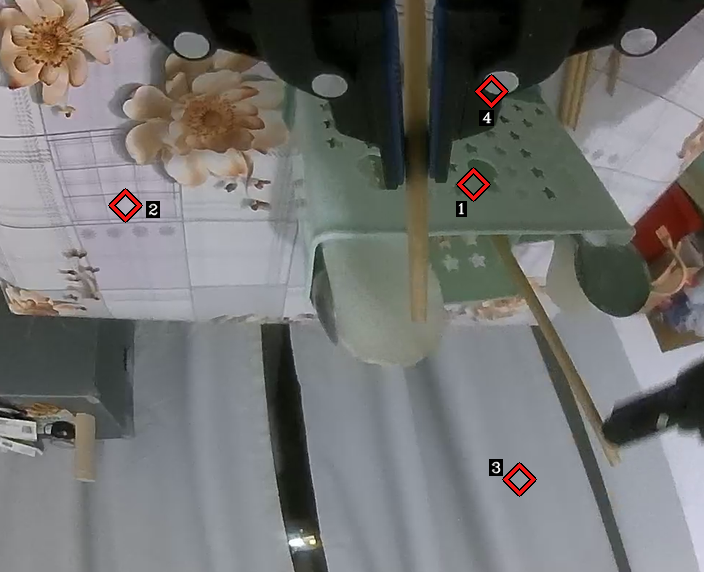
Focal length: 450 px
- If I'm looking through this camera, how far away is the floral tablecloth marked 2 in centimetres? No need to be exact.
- Around 33 cm.
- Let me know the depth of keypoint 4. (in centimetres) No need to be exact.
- Depth: 7 cm.
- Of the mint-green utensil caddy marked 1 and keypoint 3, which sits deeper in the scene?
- Keypoint 3 is farther.
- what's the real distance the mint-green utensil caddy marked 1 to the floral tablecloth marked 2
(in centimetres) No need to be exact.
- I'd say 27 cm.
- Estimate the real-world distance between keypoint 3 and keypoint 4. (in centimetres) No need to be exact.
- Best guess: 132 cm.
